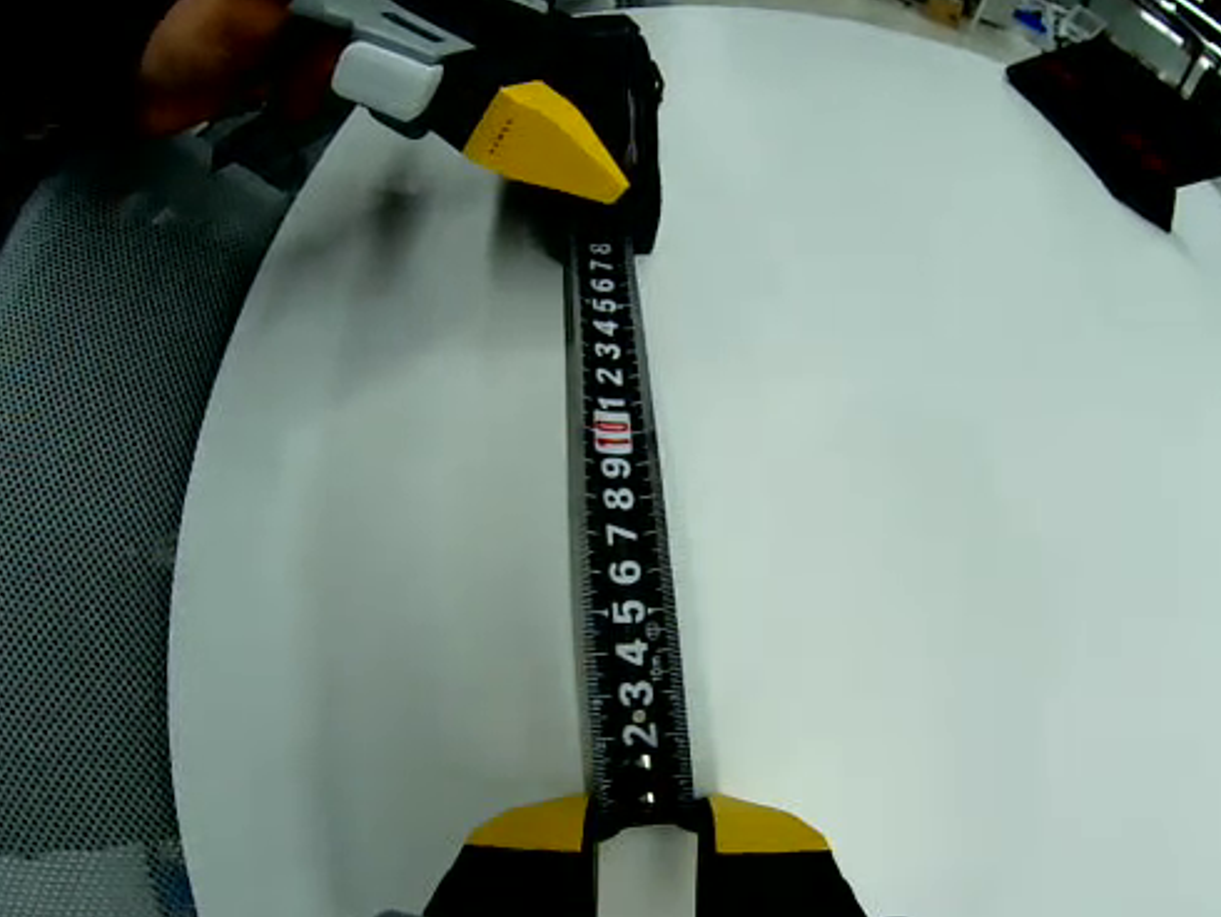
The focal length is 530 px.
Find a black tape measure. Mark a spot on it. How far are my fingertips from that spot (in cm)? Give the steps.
Where the fingertips would meet: at (663, 775), depth ~ 12.5 cm
Black tape measure: at (629, 646), depth ~ 11.8 cm
Forward = object depth - fingertip depth = 11.8 - 12.5 = -0.7 cm
Right of the fingertips ~ -0.8 cm
Down from the fingertips ~ -3.6 cm
Distance = sqrt(forward**2 + right**2 + down**2) = sqrt((-0.7)**2 + (-0.8)**2 + (-3.6)**2) = 3.8 cm
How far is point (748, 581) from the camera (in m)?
0.14
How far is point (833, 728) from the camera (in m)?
0.13
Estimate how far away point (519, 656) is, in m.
0.14
